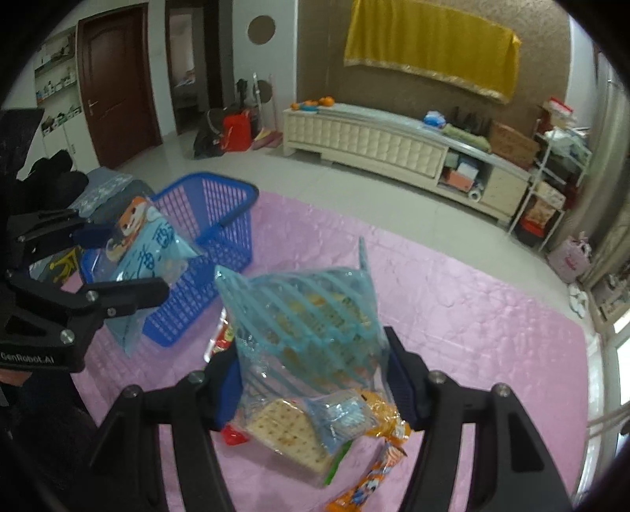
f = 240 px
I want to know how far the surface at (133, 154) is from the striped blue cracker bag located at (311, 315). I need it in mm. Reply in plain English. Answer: The actual distance between the surface at (133, 154) and the striped blue cracker bag located at (311, 315) is close to 3015 mm.
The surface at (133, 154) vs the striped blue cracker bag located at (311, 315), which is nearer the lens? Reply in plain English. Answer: Of the surface at (133, 154) and the striped blue cracker bag located at (311, 315), nearest the camera position is the striped blue cracker bag located at (311, 315).
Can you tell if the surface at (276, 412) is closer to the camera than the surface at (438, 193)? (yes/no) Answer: yes
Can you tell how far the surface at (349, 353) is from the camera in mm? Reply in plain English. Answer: The surface at (349, 353) appears at a camera distance of 79 mm.
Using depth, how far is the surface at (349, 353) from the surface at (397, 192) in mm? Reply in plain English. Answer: Taking depth into account, the surface at (349, 353) and the surface at (397, 192) are 1445 mm apart.
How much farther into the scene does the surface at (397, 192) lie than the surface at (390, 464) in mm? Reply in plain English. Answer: Along the optical axis, the surface at (397, 192) lies beyond the surface at (390, 464) by 1170 mm.
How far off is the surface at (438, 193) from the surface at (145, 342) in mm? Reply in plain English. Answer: As the crow flies, the surface at (145, 342) to the surface at (438, 193) is 1639 mm.
